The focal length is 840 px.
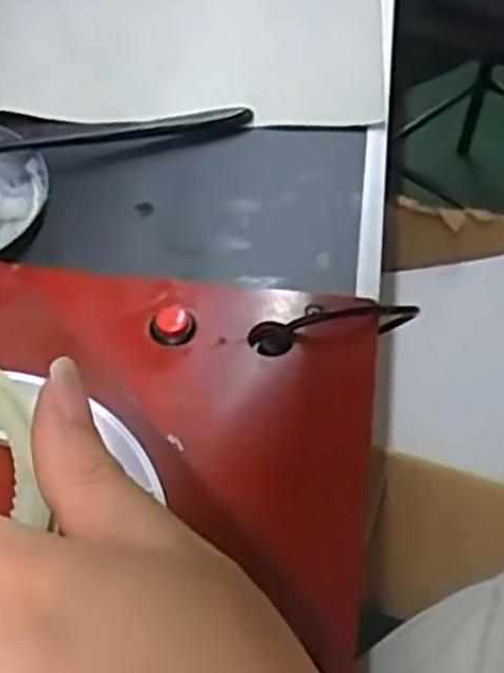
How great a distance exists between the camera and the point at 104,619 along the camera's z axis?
0.16 metres

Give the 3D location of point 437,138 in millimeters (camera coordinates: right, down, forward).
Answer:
(336, -362, 1580)

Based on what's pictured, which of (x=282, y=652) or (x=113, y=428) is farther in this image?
(x=113, y=428)

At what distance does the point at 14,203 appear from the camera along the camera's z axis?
450 millimetres

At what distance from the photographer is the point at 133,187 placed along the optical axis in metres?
0.47

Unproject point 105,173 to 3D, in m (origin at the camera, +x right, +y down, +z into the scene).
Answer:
(-0.084, -0.093, 0.476)

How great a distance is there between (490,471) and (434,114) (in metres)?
0.71

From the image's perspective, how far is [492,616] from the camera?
451 mm

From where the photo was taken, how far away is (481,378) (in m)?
1.04

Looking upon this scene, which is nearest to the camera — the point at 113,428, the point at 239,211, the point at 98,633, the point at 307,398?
the point at 98,633

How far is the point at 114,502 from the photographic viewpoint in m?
0.19

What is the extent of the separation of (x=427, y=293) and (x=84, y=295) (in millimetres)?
780

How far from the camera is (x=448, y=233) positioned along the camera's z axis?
1.06 metres

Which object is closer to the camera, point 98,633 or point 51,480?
point 98,633

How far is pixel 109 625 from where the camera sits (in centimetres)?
15.6

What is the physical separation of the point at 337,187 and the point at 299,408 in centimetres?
18.8

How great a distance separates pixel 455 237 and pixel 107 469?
0.92 m

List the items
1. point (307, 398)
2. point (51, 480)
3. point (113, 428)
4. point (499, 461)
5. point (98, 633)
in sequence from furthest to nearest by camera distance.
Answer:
point (499, 461) > point (307, 398) > point (113, 428) > point (51, 480) > point (98, 633)

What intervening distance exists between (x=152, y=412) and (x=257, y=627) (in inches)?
5.73

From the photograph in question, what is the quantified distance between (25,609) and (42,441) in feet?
0.17

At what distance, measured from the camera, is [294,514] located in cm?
27.6

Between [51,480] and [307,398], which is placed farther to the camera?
[307,398]

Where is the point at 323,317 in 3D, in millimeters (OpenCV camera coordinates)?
(28, -7, 336)
